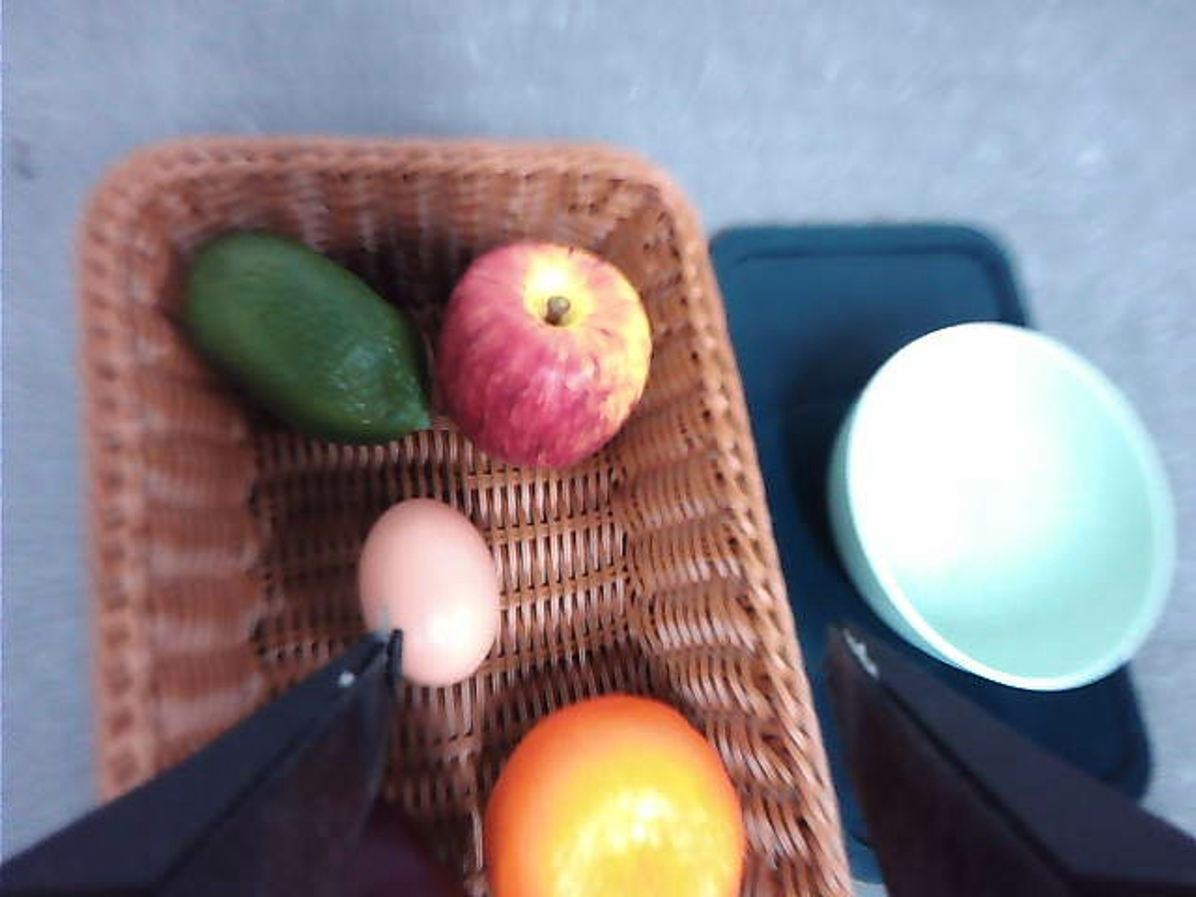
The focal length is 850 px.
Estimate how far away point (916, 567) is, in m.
0.366
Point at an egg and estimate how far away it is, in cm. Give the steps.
Position in the image: (425, 570)
Edges: (428, 499), (428, 684)
Size in pixels = 684 − 499 = 185 px
Physical size ≈ 5.8 cm
Distance from the camera = focal length × physical size ÷ size in pixels = 850 × 5.8 ÷ 185 = 26.6 cm
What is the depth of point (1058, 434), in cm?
36.4
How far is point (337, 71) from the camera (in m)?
0.352
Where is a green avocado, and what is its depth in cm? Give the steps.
Position in the image: (313, 344)
Edges: (262, 402), (359, 281)
Size in pixels = √((359 − 262)² + (402 − 281)²) = 155 px
Physical size ≈ 4.8 cm
Distance from the camera = focal length × physical size ÷ size in pixels = 850 × 4.8 ÷ 155 = 26.3 cm
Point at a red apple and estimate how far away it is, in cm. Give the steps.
Position in the image: (546, 337)
Edges: (527, 465), (559, 245)
Size in pixels = √((559 − 527)² + (465 − 245)²) = 222 px
Physical size ≈ 7.4 cm
Distance from the camera = focal length × physical size ÷ size in pixels = 850 × 7.4 ÷ 222 = 28.3 cm
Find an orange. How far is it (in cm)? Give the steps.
Position in the image: (612, 802)
Edges: (492, 796), (737, 796)
Size in pixels = 737 − 492 = 245 px
Physical size ≈ 7.3 cm
Distance from the camera = focal length × physical size ÷ size in pixels = 850 × 7.3 ÷ 245 = 25.3 cm
